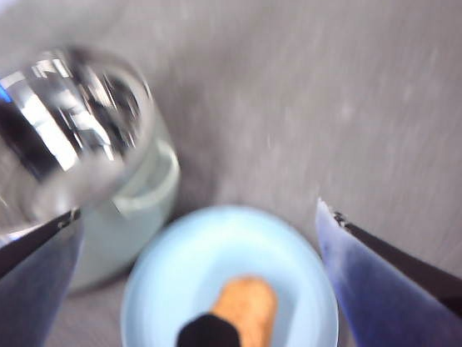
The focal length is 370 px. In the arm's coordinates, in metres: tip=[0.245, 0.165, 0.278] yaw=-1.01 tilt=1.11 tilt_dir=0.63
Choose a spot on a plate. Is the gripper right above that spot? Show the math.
Plate: pixel (211, 255)
Where the gripper would land: below the picture
Error right in the picture ≈ -0.018 m
Error up in the picture ≈ 0.112 m
Picture right, in the arm's axes = (cos(yaw), sin(yaw)) = (cos(-1.01), sin(-1.01)) = (0.532, -0.847)
Picture up, in the arm's axes = (-sin(yaw), cos(yaw)) = (0.847, 0.532)
Move = error right * picture right + error up * picture up = -0.018 * (0.532, -0.847) + 0.112 * (0.847, 0.532) = (0.085, 0.075) m
Target = tip + move = (0.245, 0.165) + (0.085, 0.075) = (0.330, 0.240) m
Length of the move = sqrt(0.085^2 + 0.075^2) = 0.113 m
Lined up (within 0.02 m)? 0.113 >= 0.02, so no
